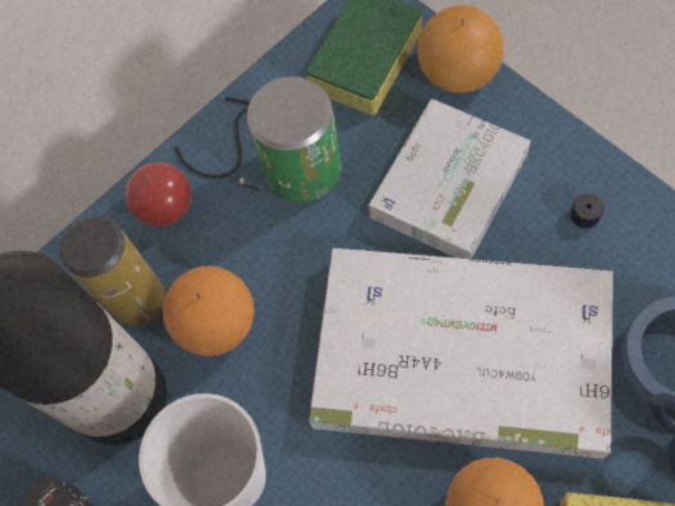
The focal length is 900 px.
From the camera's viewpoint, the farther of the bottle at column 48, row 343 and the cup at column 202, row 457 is the cup.
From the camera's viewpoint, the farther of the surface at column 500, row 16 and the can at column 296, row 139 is the surface at column 500, row 16.
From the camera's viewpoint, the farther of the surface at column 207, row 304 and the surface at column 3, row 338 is the surface at column 207, row 304.
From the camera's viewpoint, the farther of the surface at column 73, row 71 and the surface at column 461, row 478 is the surface at column 73, row 71.
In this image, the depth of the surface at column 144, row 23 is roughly 91.7cm.
